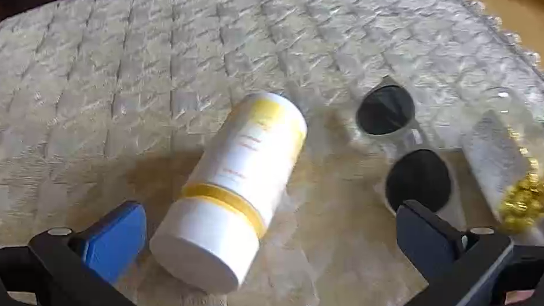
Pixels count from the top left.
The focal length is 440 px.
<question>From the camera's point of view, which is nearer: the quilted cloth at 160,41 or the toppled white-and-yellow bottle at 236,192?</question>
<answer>The toppled white-and-yellow bottle.</answer>
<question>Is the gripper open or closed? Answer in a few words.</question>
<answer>It is open.</answer>
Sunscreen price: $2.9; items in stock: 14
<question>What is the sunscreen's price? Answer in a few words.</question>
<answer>$2.9</answer>
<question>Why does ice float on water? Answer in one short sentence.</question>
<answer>Ice floats because it is less dense than liquid water.</answer>
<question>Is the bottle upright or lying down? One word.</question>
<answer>Lying</answer>
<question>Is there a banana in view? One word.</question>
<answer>No</answer>
